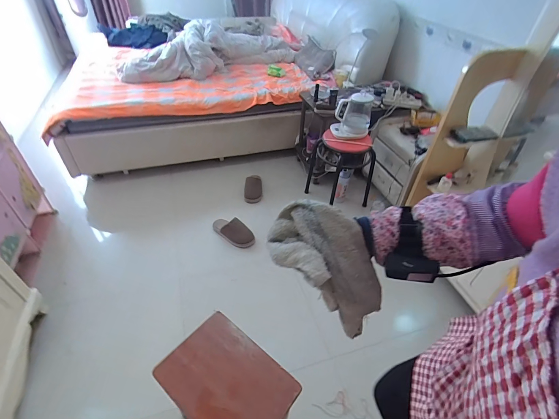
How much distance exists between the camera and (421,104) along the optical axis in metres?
1.978

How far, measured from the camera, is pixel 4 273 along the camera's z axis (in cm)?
118.7

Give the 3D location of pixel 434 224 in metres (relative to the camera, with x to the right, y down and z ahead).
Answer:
(0.222, 0.021, 0.436)

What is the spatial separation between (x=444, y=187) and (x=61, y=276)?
2.031 meters

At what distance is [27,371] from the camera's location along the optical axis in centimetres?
119.2

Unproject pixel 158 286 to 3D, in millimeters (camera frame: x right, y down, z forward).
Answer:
(-668, 426, 1685)

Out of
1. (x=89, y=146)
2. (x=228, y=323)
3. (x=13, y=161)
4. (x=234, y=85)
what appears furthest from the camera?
(x=234, y=85)

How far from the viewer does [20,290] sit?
1.258 metres

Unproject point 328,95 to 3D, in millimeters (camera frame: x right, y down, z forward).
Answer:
(321, -747, 1991)

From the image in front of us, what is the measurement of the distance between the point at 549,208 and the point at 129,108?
212.6 centimetres

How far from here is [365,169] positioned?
84.40 inches

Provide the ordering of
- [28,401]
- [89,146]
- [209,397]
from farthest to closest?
[89,146] → [28,401] → [209,397]

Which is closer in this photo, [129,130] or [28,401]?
[28,401]

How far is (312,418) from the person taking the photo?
3.840 ft

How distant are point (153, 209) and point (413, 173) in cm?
178.1

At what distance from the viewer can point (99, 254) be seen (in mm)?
2074

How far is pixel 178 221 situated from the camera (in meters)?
2.318

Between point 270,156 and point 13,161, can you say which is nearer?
point 13,161

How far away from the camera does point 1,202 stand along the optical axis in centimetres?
136.7

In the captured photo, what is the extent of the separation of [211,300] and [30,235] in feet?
3.278

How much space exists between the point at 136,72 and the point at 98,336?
1.618 meters

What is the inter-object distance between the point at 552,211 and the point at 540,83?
1542mm
